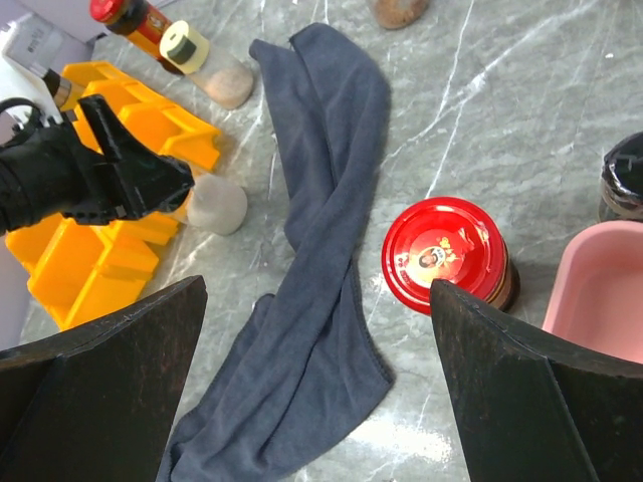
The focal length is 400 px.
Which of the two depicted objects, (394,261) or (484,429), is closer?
(484,429)

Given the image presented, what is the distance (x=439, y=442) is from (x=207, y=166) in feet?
1.33

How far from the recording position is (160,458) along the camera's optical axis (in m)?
0.11

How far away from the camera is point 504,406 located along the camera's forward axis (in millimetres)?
84

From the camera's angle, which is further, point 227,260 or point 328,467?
point 227,260

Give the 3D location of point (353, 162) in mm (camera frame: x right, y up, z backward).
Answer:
(24, 76, -389)

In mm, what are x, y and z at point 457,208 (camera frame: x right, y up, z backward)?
(70, 17, -213)

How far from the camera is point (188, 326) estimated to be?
13.3 cm

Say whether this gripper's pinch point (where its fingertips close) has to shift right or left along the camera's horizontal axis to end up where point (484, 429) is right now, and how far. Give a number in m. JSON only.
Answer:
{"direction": "right", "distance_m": 0.043}

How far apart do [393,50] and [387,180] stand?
14.9 cm

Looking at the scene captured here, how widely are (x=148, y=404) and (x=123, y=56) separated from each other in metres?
0.79

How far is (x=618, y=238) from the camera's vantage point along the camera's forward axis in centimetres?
22.4

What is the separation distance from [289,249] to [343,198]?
90 millimetres

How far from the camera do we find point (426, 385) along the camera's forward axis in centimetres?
32.8

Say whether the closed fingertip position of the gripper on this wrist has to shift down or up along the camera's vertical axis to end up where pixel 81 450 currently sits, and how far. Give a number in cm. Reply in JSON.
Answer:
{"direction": "down", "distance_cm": 2.4}

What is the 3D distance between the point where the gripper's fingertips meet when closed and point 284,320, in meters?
0.24

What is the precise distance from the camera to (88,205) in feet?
1.04

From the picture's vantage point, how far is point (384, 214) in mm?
384

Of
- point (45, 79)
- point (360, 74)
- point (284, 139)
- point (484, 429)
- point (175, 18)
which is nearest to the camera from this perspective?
point (484, 429)

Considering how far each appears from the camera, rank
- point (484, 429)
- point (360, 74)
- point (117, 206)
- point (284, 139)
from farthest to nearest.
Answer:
point (284, 139), point (360, 74), point (117, 206), point (484, 429)

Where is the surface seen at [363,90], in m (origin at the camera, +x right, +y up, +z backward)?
(0.036, 0.156, -0.415)

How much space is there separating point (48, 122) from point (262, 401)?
0.30 meters

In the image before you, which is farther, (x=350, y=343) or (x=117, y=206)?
(x=350, y=343)

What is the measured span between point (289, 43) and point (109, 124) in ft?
0.95

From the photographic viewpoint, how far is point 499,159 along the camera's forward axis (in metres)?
0.34

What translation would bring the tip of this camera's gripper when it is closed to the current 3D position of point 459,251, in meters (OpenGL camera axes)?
(0.074, 0.012, -0.057)

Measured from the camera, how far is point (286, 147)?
17.62 inches
